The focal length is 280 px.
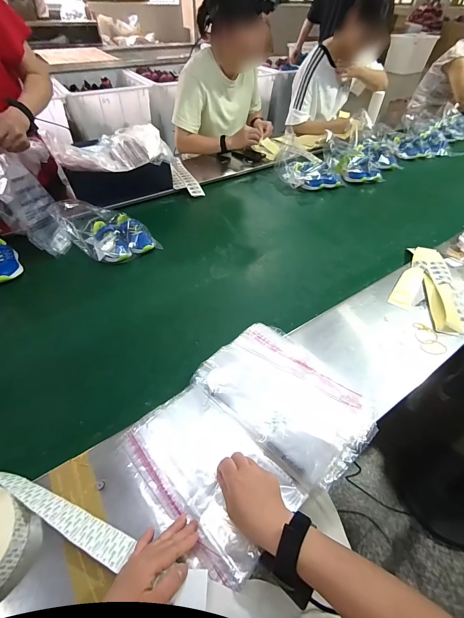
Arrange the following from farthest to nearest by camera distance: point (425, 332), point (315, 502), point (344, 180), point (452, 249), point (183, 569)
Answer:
point (344, 180), point (452, 249), point (425, 332), point (315, 502), point (183, 569)

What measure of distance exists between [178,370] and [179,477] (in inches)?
8.09

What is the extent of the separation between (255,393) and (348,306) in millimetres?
367

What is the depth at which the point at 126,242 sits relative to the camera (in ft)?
2.710

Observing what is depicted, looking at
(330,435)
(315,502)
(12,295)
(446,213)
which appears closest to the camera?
(330,435)

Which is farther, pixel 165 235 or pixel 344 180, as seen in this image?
pixel 344 180

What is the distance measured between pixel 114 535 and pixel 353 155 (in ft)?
4.859

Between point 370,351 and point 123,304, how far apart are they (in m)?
0.591

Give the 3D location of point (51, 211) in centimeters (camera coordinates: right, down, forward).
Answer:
(-53.1, -28.8, 82.9)

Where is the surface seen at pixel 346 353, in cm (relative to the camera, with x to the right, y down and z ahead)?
(23.9, 9.4, 59.0)

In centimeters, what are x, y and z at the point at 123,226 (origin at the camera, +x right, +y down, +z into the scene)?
(-32.1, -24.5, 83.3)

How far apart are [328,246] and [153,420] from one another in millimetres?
739

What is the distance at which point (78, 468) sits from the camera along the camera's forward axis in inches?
17.86

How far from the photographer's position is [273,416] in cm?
46.7

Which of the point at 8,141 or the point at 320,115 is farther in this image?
the point at 320,115

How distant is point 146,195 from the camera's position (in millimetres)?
1071

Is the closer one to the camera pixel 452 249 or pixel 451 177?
pixel 452 249

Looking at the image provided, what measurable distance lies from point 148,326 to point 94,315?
0.137 m

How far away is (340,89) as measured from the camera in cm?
152.2

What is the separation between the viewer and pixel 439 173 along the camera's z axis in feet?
4.461

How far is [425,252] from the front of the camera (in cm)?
85.4

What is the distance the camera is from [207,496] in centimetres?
42.6

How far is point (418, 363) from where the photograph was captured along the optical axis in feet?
1.891
